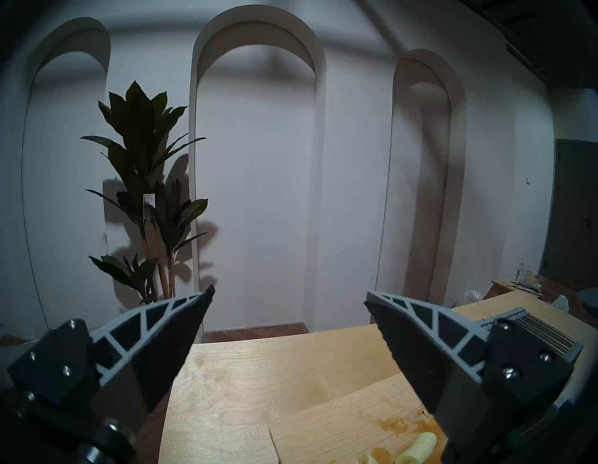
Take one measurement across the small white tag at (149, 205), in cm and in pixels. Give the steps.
Real span ≈ 12.5 cm
Edge pixels: (149, 193), (149, 219)
Span in the image = 219 − 193 = 26 px
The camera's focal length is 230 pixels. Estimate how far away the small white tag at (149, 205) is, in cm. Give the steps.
Depth = focal length × real span / span in the image = 230 × 12.5 / 26 = 110.6 cm
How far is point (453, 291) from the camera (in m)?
1.99
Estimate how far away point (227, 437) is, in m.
0.28
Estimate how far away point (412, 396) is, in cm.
34.2
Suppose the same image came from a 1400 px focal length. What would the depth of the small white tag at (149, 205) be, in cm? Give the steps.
Depth = focal length × real span / span in the image = 1400 × 12.5 / 26 = 673.1 cm
